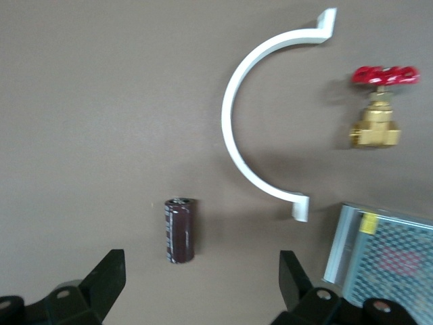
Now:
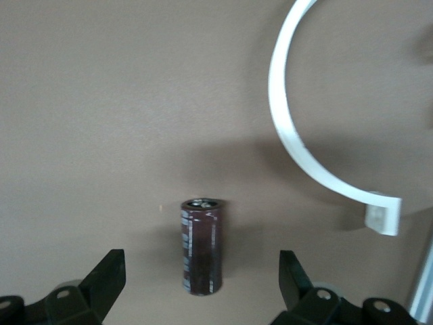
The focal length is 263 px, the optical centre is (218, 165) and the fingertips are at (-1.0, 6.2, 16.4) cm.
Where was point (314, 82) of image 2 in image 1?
[255, 118]
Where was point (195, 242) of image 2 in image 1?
[174, 227]
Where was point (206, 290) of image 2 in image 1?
[183, 259]
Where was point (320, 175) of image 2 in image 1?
[258, 182]
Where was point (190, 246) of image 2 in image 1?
[171, 230]
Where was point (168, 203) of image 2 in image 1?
[156, 201]
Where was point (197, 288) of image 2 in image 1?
[176, 258]
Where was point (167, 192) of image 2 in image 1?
[156, 194]
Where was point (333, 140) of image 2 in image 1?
[269, 157]
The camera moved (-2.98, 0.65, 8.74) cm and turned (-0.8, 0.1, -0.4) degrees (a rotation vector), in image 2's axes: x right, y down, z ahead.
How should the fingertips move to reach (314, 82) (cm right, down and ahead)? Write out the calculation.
Same point in image 1: (255, 118)
Lens distortion: small
Corrected for the turn = (255, 118) rotated by (0.8, -0.1, 0.4) degrees = (255, 114)
Shift in x = 255 − 314 = -59 px
Pixels from centre = 255 − 218 = 37 px
Depth = (focal length × move right − pixels from centre × move ahead) / shift = (263 × (-2.98) − 37 × 8.74) / (-59) = (-783.74 − 323.38) / (-59) = -1107.12 / (-59) = 18.8 cm
Right of the camera = (x − centre x) × depth / focal length = (314 − 218) × 18.8 / 263 = 6.9 cm
Down from the camera = (y − centre y) × depth / focal length = (82 − 165) × 18.8 / 263 = -5.9 cm
Offset = (right, down, depth) − fingertips = (6.9, -5.9, 18.8) − (-1.0, 6.2, 16.4) = (7.9, -12.1, 2.4) cm
Would the fingertips close on that exact spot? no
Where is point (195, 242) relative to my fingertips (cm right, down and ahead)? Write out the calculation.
Same point in image 1: (174, 227)
Lens distortion: small
Corrected for the turn = (174, 227) rotated by (0.8, -0.1, 0.4) degrees = (173, 223)
Shift in x = 173 − 195 = -22 px
Pixels from centre = 173 − 218 = -45 px
Depth = (focal length × move right − pixels from centre × move ahead) / shift = (263 × (-2.98) − (-45) × 8.74) / (-22) = (-783.74 − (-393.3)) / (-22) = -390.44 / (-22) = 17.7 cm
Right of the camera = (x − centre x) × depth / focal length = (195 − 218) × 17.7 / 263 = -1.5 cm
Down from the camera = (y − centre y) × depth / focal length = (242 − 165) × 17.7 / 263 = 5.2 cm
Offset = (right, down, depth) − fingertips = (-1.5, 5.2, 17.7) − (-1.0, 6.2, 16.4) = (-0.5, -1.0, 1.3) cm
Would the fingertips close on that exact spot? maybe
